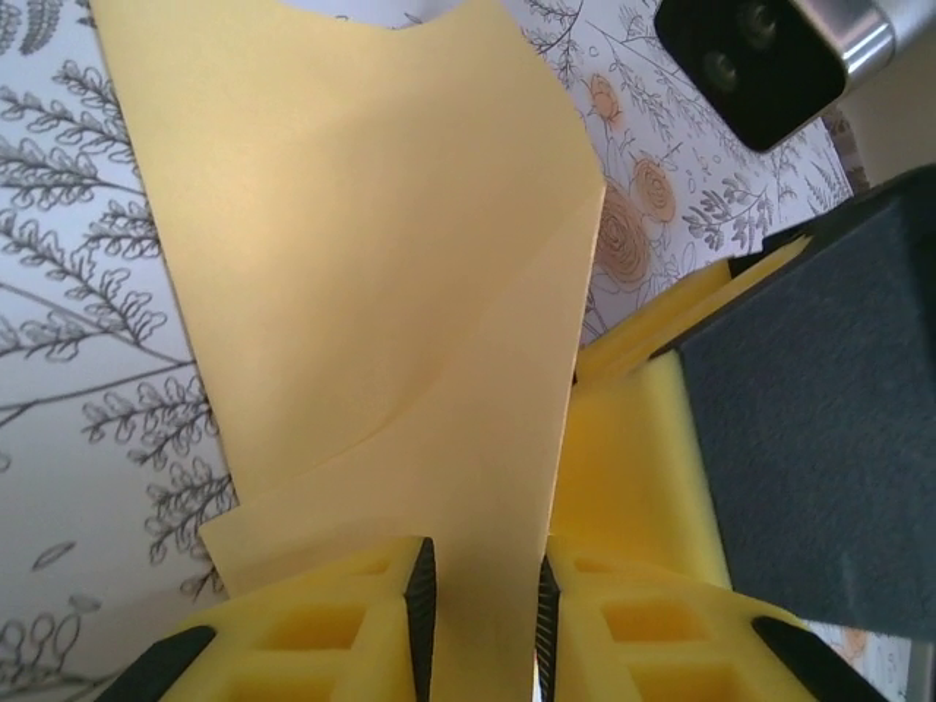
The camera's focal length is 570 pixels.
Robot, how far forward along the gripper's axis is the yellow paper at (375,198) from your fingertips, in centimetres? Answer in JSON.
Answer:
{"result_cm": 5.9}
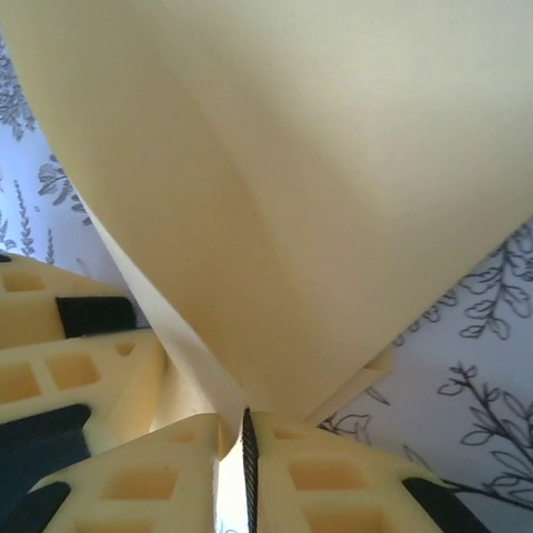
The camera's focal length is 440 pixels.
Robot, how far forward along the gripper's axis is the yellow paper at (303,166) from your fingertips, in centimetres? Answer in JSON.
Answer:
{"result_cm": 0.5}
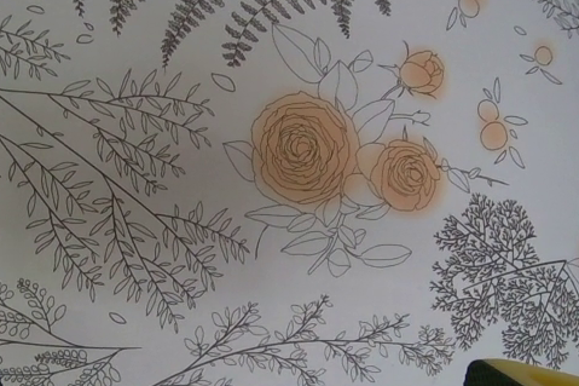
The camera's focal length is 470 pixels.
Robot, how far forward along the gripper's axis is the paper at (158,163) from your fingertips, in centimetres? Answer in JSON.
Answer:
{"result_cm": 7.5}
